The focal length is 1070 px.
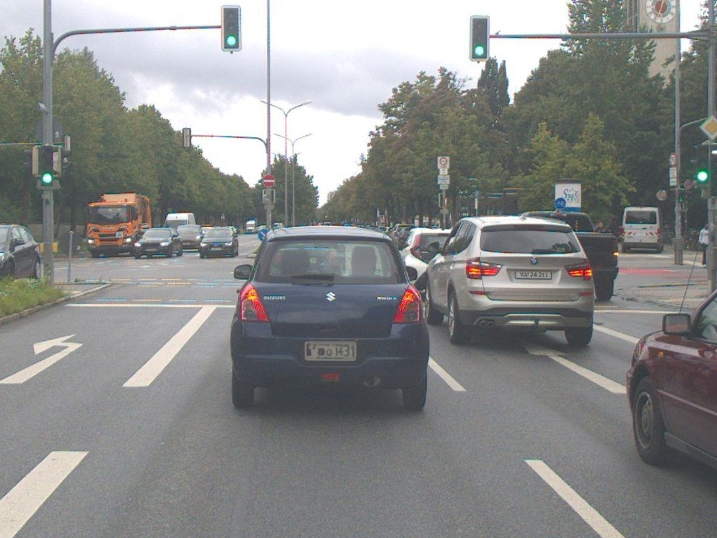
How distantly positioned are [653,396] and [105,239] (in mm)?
52567

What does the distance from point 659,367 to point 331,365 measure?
8.32 ft

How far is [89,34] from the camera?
2370 centimetres

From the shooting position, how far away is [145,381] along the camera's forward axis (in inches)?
416

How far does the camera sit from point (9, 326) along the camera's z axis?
16.0 m

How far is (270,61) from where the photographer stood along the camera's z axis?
174ft

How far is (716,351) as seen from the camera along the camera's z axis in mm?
6342

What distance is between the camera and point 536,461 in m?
7.19

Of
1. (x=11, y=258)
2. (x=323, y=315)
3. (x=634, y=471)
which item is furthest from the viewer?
(x=11, y=258)

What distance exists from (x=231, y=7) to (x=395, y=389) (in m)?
16.3

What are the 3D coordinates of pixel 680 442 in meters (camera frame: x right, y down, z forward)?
(2.02, 1.03, 6.91)

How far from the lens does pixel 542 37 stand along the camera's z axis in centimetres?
2455

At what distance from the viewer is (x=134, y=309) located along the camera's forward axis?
761 inches

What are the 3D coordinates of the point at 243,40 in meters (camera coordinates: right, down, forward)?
(-2.57, -4.89, 23.83)

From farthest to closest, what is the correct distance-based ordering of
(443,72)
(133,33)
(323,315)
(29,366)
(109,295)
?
1. (443,72)
2. (133,33)
3. (109,295)
4. (29,366)
5. (323,315)

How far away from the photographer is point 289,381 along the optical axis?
8473mm

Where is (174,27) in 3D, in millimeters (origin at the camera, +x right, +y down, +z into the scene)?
(-4167, -5218, 24037)

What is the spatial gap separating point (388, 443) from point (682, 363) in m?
2.35

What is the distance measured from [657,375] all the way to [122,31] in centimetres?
1899

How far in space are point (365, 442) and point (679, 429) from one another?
2.37 m

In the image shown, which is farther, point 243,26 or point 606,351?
point 243,26

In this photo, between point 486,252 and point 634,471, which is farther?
point 486,252

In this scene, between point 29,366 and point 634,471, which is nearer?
point 634,471
